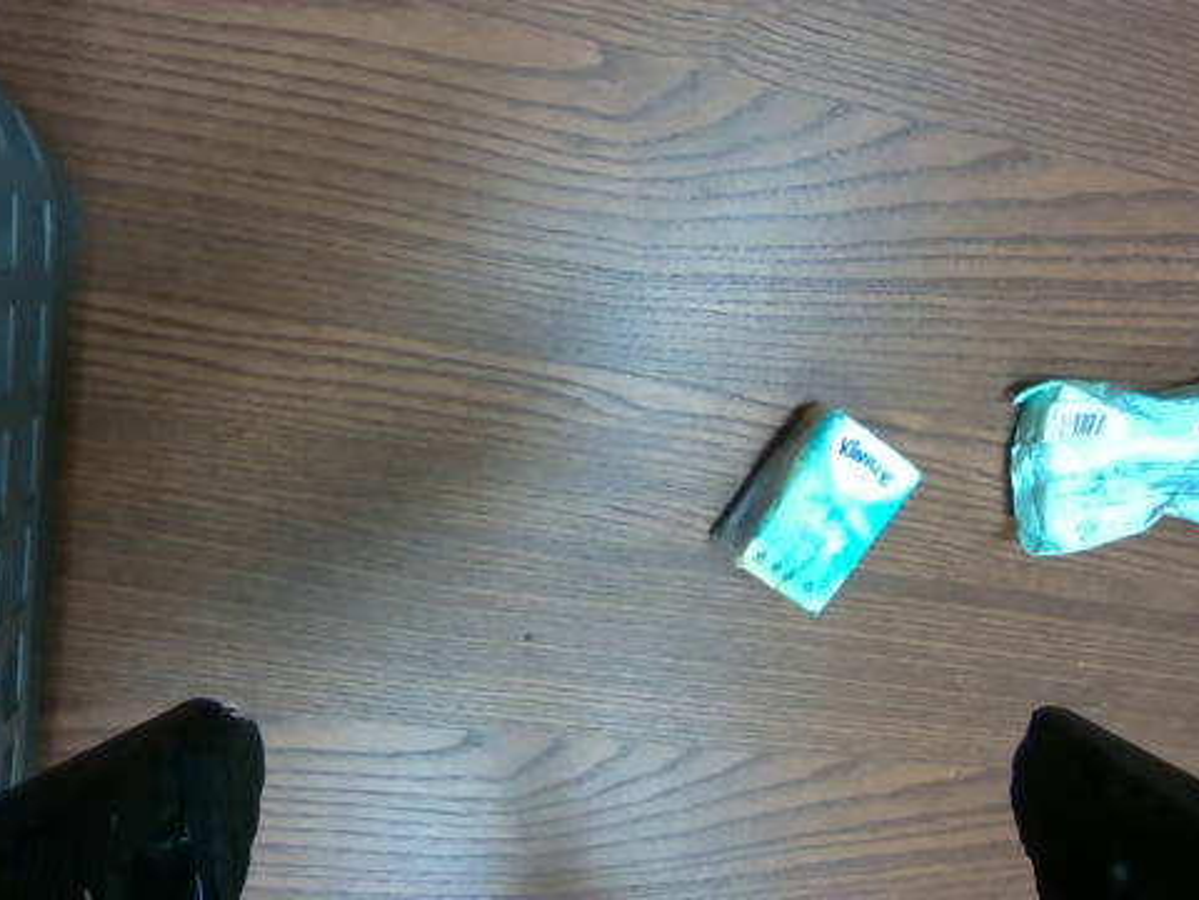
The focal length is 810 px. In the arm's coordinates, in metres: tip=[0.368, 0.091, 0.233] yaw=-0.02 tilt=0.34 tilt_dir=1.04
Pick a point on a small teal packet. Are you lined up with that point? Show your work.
Small teal packet: pixel (823, 496)
Spot straight below the gripper: (527, 438)
Error right in the image ≈ 0.115 m
Error up in the image ≈ -0.020 m
Image right, in the arm's axes = (cos(yaw), sin(yaw)) = (cos(-0.02), sin(-0.02)) = (1.000, -0.020)
Image up, in the arm's axes = (-sin(yaw), cos(yaw)) = (0.020, 1.000)
Move = error right × image right + error up × image up = 0.115 × (1.000, -0.020) + (-0.020) × (0.020, 1.000) = (0.115, -0.022) m
Goal = tip + move = (0.368, 0.091) + (0.115, -0.022) = (0.483, 0.069) m
Distance to move = √(0.115² + (-0.022)²) = 0.117 m
Lined up (within 0.02 m)? 0.117 ≥ 0.02, so no
